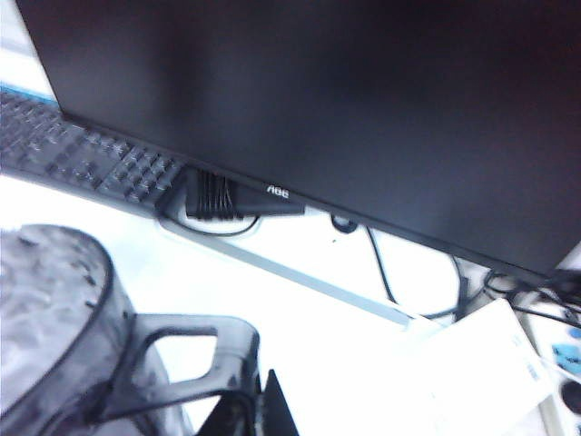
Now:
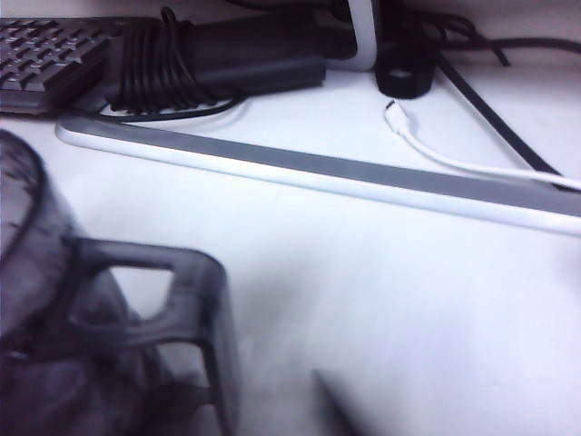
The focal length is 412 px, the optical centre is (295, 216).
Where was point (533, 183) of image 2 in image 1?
[384, 301]
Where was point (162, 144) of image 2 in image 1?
[217, 247]
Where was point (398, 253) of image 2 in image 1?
[323, 329]
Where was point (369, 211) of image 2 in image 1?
[314, 304]
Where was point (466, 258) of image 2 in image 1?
[349, 335]
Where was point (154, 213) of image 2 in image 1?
[215, 290]
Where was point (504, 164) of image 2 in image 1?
[377, 287]
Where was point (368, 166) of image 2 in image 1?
[317, 279]
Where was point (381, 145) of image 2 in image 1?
[326, 264]
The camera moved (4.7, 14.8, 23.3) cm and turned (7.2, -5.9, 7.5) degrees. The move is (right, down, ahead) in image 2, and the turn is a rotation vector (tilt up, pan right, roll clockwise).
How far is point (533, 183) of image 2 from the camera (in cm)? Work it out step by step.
Same point in image 1: (384, 301)
Lens distortion: small
Corrected for the turn = (384, 301) rotated by (-7.2, 5.9, -7.5) degrees = (448, 344)
Shift in y = 344 - 183 = 161 px
Pixels from centre = 344 - 216 = 128 px
Depth = (focal length × move down - pixels from centre × move ahead) / shift = (412 × 14.8 - 128 × 23.3) / 161 = (6097.6 - 2982.4) / 161 = 3115.2 / 161 = 19.3 cm
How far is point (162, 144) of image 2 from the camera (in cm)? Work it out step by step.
Same point in image 1: (217, 247)
Lens distortion: small
Corrected for the turn = (217, 247) rotated by (-7.2, 5.9, -7.5) degrees = (267, 306)
Shift in y = 306 - 144 = 162 px
Pixels from centre = 306 - 216 = 90 px
Depth = (focal length × move down - pixels from centre × move ahead) / shift = (412 × 14.8 - 90 × 23.3) / 162 = (6097.6 - 2097) / 162 = 4000.6 / 162 = 24.7 cm
